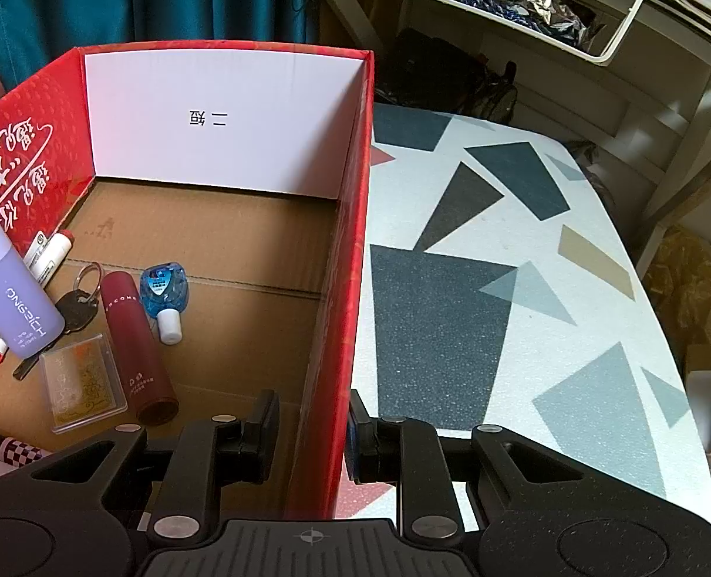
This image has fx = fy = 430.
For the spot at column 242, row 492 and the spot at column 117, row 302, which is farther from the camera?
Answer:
the spot at column 117, row 302
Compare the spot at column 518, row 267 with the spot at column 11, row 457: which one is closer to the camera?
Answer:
the spot at column 11, row 457
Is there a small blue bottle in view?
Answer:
yes
